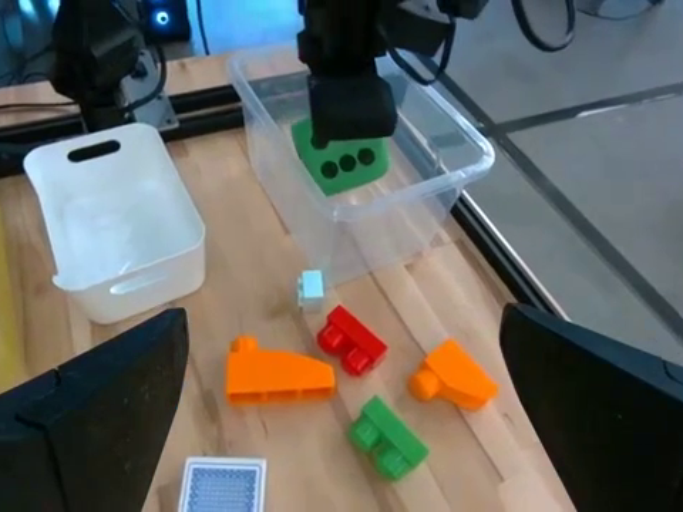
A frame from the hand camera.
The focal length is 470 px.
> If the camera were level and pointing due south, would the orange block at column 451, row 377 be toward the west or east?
West
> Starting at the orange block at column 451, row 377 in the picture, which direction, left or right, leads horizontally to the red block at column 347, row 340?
Left
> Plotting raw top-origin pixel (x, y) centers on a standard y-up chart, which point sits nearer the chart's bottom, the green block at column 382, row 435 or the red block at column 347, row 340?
The red block
